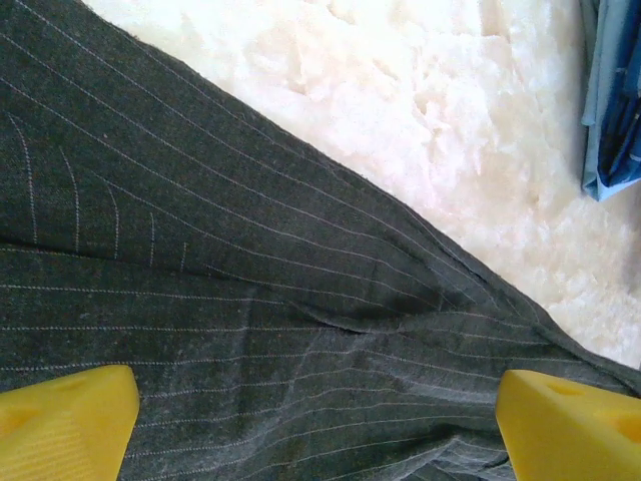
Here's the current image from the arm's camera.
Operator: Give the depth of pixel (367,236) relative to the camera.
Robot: 21.8 cm
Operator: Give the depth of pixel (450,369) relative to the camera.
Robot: 23.2 cm
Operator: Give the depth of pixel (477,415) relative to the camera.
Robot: 26.2 cm
